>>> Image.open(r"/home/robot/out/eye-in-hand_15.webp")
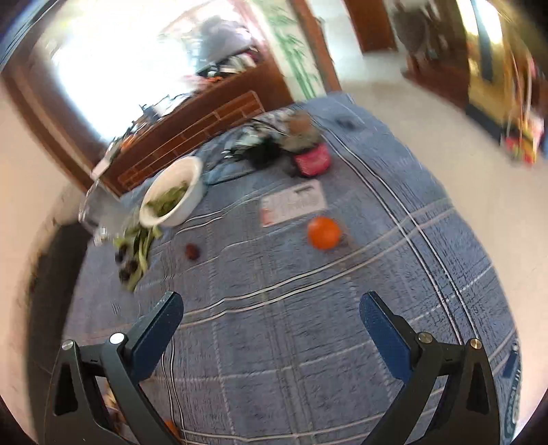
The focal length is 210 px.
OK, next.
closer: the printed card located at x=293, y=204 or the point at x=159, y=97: The printed card located at x=293, y=204.
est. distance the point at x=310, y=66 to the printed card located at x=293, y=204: 38.9 inches.
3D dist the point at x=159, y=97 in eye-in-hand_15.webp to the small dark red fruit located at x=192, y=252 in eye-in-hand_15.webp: 42.7 inches.
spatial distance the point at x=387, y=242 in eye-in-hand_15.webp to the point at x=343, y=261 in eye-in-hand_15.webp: 1.9 inches.
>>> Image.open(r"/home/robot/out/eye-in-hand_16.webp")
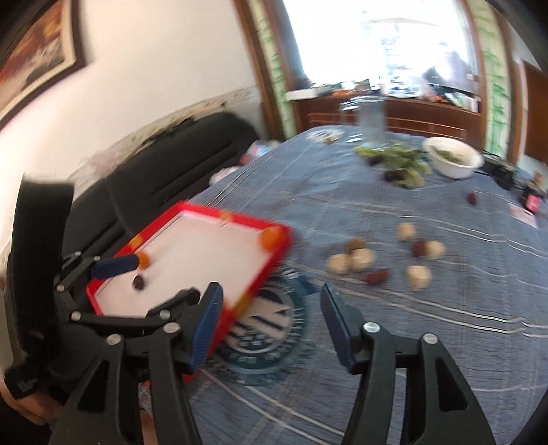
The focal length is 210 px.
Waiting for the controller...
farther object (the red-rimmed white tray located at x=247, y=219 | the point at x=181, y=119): The point at x=181, y=119.
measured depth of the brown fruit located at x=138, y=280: 10.4 inches.
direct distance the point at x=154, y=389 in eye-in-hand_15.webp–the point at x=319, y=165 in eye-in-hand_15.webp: 14.9 inches.
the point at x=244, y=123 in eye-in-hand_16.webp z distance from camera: 50.5 inches.
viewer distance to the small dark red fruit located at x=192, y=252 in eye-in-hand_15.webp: 11.1 inches.
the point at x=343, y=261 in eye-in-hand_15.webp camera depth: 7.8 inches.
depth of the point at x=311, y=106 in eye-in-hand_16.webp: 45.1 inches.
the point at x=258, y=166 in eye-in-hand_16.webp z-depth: 21.2 inches.
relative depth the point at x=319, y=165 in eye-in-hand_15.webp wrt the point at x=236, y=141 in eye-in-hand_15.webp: -2.1 inches.
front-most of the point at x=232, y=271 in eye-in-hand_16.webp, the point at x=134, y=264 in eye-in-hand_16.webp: The point at x=134, y=264 in eye-in-hand_16.webp.
